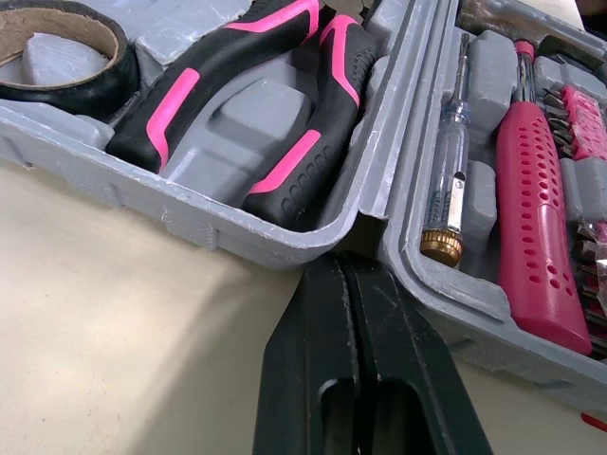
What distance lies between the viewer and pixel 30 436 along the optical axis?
2.73 inches

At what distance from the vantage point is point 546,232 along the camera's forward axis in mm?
100

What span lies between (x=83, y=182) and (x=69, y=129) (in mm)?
12

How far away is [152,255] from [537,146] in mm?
123

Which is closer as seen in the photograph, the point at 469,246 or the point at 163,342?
the point at 163,342

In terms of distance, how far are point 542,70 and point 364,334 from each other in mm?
165

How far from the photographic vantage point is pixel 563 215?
4.35 inches

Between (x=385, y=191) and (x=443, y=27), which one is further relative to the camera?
(x=443, y=27)

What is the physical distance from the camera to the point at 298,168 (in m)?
0.086

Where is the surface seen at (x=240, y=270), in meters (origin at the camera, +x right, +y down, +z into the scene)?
(-0.018, 0.010, 0.094)

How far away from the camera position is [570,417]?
0.096 m

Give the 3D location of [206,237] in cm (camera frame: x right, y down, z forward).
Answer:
(-2.3, 0.1, 8.3)

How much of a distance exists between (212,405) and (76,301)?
38 mm

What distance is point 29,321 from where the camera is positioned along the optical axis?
0.257 ft

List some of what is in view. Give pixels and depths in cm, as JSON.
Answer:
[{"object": "pink-handled screwdriver", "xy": [536, 219], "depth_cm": 10.3}, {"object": "tape roll", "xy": [77, 97], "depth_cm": 8.6}, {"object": "tool case", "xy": [219, 233], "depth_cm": 8.1}]

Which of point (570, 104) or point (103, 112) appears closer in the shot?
point (103, 112)

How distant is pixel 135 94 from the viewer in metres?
0.104

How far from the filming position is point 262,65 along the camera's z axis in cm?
12.4
